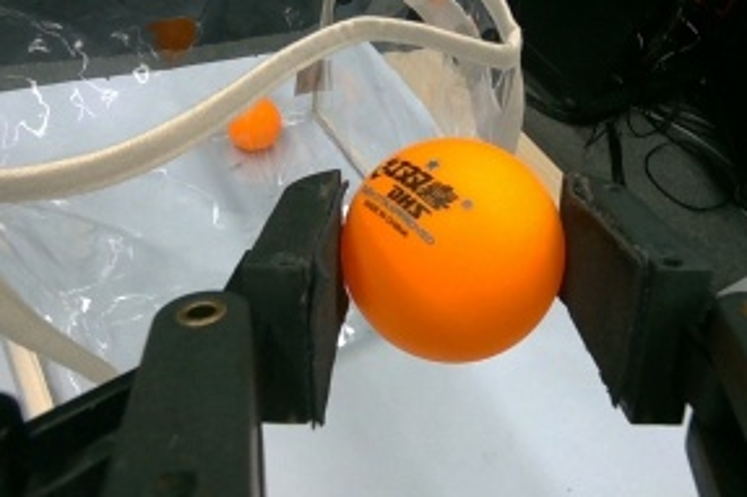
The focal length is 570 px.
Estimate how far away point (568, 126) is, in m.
1.640
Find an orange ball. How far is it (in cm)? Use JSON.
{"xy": [253, 128], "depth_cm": 41.0}
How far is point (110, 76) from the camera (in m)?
0.419
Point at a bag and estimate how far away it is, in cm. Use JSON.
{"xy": [89, 9], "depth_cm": 33.2}
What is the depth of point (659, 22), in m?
1.645
